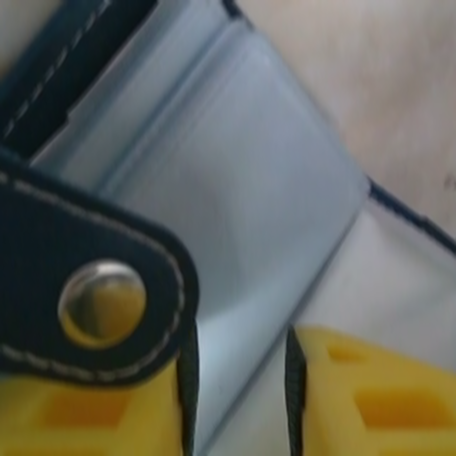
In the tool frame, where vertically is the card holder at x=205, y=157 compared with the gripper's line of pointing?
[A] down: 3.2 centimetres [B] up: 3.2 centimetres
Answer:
B
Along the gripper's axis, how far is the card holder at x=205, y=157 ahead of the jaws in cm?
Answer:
0.9 centimetres
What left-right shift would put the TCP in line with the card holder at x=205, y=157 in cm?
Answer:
left: 0.6 centimetres
